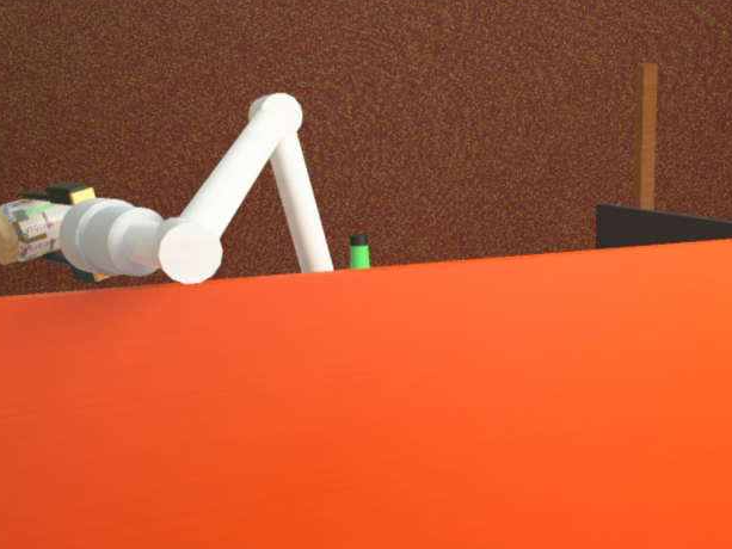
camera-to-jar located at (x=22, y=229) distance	32.8in
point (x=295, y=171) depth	38.0in
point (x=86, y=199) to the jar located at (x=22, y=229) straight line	4.5in
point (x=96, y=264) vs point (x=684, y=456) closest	point (x=96, y=264)
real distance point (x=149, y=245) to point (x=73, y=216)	4.6in
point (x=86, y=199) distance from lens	30.3in
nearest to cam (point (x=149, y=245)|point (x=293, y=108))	point (x=149, y=245)
